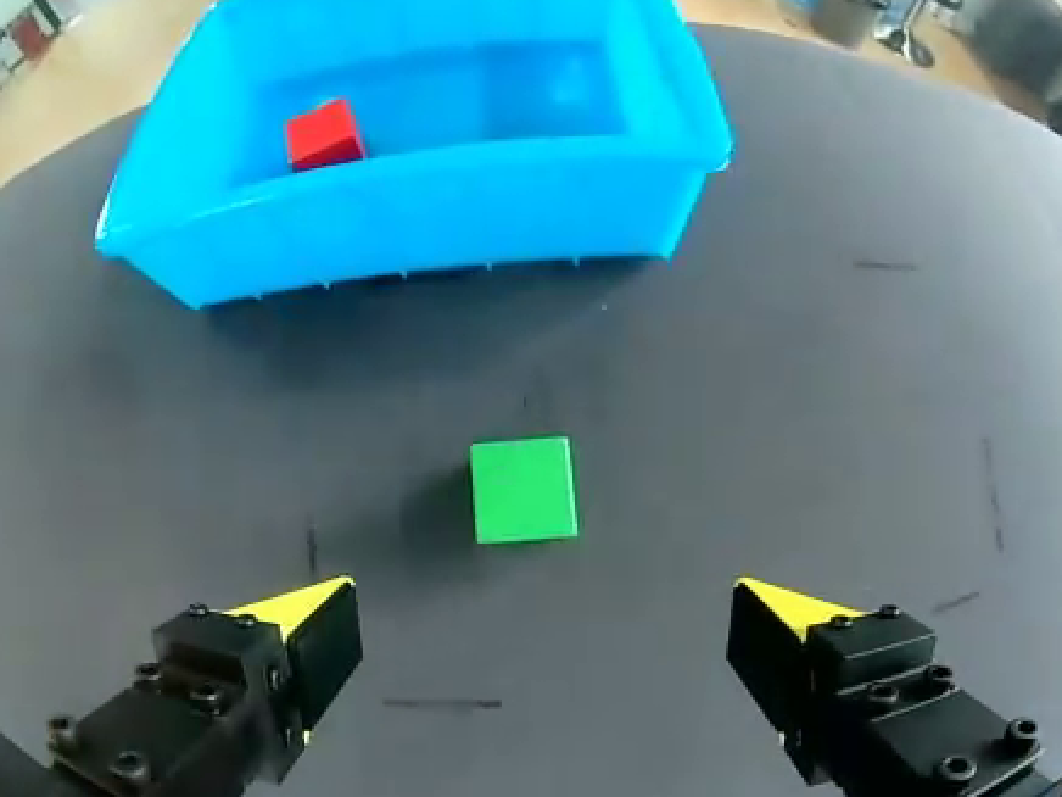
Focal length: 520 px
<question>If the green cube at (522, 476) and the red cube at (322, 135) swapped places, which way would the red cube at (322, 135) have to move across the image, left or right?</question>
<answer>right</answer>
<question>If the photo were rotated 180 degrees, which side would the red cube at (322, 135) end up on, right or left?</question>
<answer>right</answer>
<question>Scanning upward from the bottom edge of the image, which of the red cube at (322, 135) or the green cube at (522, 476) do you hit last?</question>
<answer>the red cube</answer>
